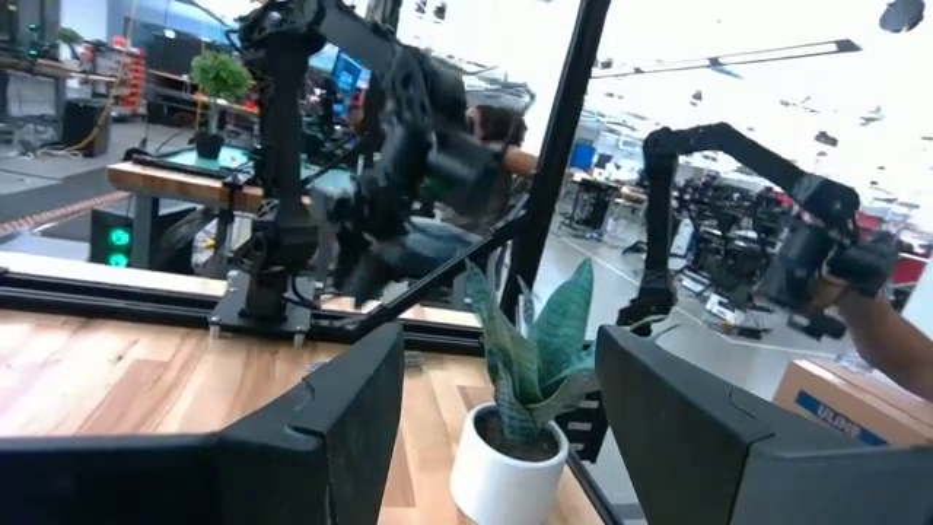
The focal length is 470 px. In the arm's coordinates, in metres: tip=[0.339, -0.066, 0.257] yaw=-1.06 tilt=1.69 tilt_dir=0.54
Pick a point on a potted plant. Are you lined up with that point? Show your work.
Potted plant: at (528, 393)
Going straight down, the gripper lands: below the image
Offset right in the image ≈ 0.072 m
Offset up in the image ≈ 0.267 m
Image right, in the arm's axes = (cos(yaw), sin(yaw)) = (cos(-1.06), sin(-1.06)) = (0.489, -0.872)
Image up, in the arm's axes = (-sin(yaw), cos(yaw)) = (0.872, 0.489)
Move = offset right · image right + offset up · image up = 0.072 · (0.489, -0.872) + 0.267 · (0.872, 0.489) = (0.268, 0.068) m
New position = tip + move = (0.339, -0.066) + (0.268, 0.068) = (0.607, 0.002) m
Distance to move = √(0.268² + 0.068²) = 0.276 m
Lined up (within 0.02 m)? 0.276 ≥ 0.02, so no
